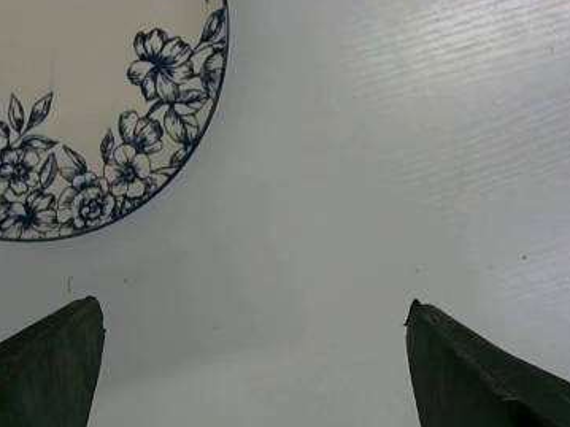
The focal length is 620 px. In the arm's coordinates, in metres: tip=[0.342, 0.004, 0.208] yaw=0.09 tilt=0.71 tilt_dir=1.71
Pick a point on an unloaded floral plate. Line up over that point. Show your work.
Unloaded floral plate: at (8, 34)
Going straight down, the gripper lands at: (283, 213)
Error right in the image ≈ -0.142 m
Error up in the image ≈ 0.095 m
Image right, in the arm's axes = (cos(yaw), sin(yaw)) = (cos(0.09), sin(0.09)) = (0.996, 0.090)
Image up, in the arm's axes = (-sin(yaw), cos(yaw)) = (-0.090, 0.996)
Move = error right · image right + error up · image up = -0.142 · (0.996, 0.090) + 0.095 · (-0.090, 0.996) = (-0.150, 0.082) m
Goal = tip + move = (0.342, 0.004) + (-0.150, 0.082) = (0.192, 0.086) m
Distance to move = √((-0.150)² + 0.082²) = 0.171 m
Already lined up (within 0.02 m)? 0.171 ≥ 0.02, so no
